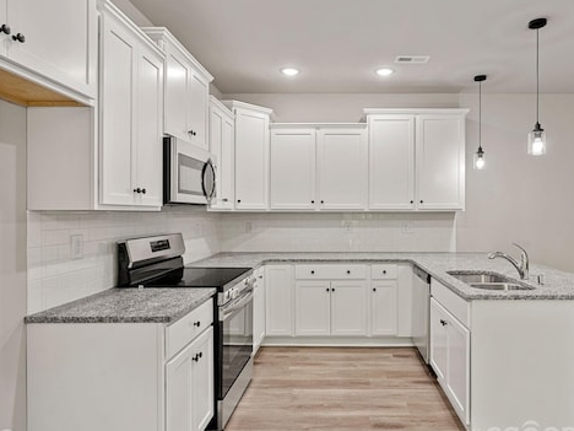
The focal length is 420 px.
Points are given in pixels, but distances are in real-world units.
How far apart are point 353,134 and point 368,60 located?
2.96 feet

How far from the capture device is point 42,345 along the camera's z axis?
193 cm

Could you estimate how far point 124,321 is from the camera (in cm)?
194

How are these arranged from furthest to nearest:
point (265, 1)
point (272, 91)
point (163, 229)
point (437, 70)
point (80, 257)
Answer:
point (272, 91) > point (437, 70) > point (163, 229) > point (265, 1) > point (80, 257)

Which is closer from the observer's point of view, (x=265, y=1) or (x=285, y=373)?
(x=265, y=1)

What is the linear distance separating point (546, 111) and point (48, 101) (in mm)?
4941

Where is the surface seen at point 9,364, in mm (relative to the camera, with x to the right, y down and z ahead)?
(-1157, 619, 1851)

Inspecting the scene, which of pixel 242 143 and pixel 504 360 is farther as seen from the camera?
pixel 242 143

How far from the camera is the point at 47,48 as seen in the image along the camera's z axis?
1.62m

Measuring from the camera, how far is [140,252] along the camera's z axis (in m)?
2.79

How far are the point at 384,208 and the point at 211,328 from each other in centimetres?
252

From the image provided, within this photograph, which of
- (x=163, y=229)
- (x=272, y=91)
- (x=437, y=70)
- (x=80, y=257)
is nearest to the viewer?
(x=80, y=257)

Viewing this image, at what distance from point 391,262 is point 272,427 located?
6.67 ft

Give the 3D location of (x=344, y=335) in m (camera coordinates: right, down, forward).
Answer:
(0.58, 1.20, 4.23)

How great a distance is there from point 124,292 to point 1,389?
0.75 metres

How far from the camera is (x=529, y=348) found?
233 centimetres

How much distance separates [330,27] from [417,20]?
622mm

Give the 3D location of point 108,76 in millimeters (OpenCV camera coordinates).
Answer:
(-834, -652, 2024)

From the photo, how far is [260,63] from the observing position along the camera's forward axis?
3.88 meters

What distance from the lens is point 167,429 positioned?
196cm

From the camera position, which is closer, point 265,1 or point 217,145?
point 265,1

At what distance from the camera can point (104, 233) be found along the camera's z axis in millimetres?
2551

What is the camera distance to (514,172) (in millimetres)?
4713
